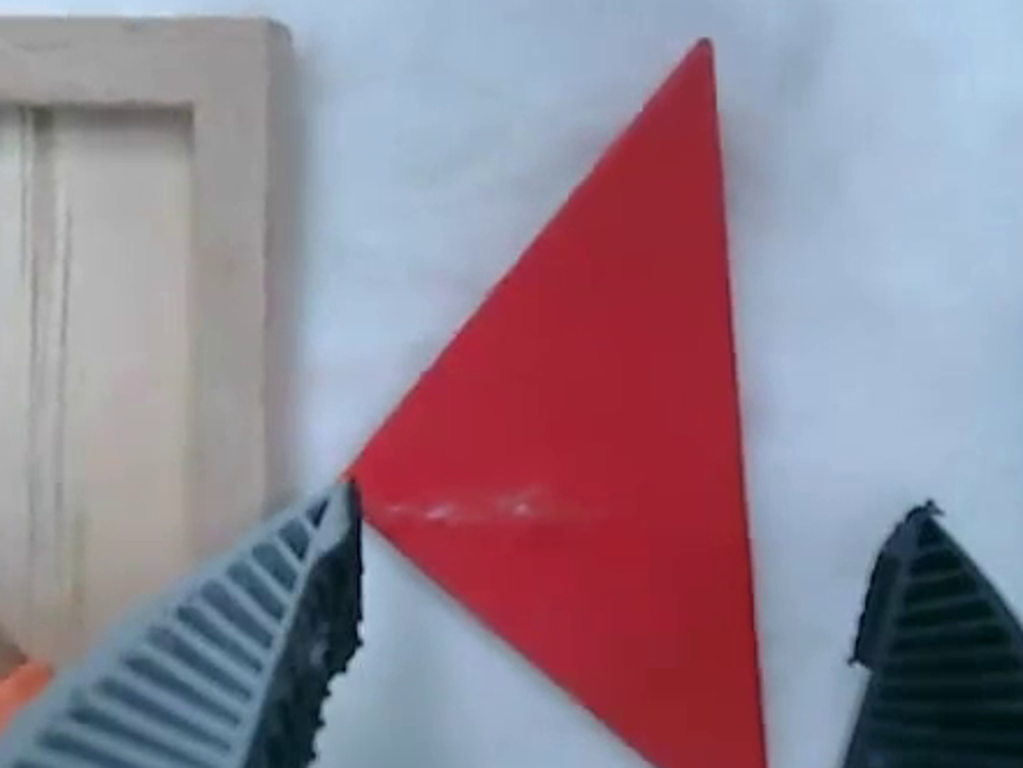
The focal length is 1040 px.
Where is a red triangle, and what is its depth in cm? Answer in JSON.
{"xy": [604, 425], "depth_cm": 12.1}
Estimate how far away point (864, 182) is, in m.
0.120
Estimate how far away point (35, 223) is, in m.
0.138
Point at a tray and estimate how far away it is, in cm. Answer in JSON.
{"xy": [235, 242], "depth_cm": 13.0}
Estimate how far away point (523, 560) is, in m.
0.125
